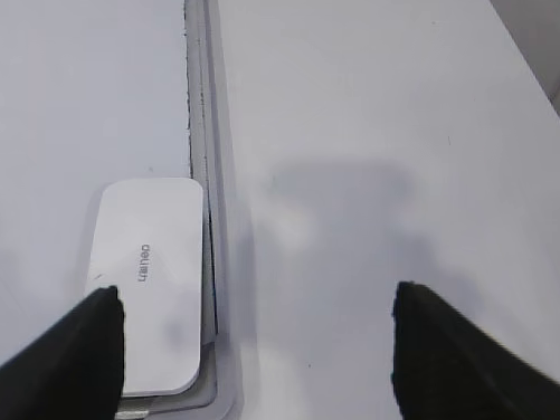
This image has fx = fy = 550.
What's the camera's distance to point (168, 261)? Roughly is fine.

Estimated at 29cm.

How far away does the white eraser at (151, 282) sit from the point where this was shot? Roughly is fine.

I'd say 28cm.

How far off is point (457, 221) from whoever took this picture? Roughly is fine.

The camera is 34cm from point (457, 221).

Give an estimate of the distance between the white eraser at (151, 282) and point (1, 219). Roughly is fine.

Close to 11cm.

